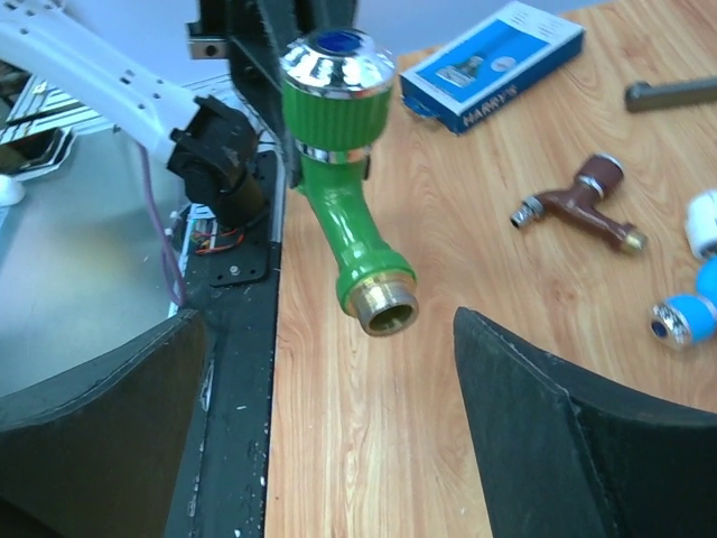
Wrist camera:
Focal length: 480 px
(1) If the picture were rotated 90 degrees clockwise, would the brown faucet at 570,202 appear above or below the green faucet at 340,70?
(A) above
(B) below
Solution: B
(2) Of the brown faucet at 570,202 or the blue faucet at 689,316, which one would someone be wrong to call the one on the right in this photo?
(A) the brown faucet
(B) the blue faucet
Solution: A
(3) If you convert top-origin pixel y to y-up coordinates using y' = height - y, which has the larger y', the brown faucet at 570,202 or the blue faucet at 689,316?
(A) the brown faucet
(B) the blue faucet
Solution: A
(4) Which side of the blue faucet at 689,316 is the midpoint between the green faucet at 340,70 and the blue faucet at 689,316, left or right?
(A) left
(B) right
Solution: A
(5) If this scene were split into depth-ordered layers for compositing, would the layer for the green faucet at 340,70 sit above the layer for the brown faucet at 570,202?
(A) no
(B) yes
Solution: B
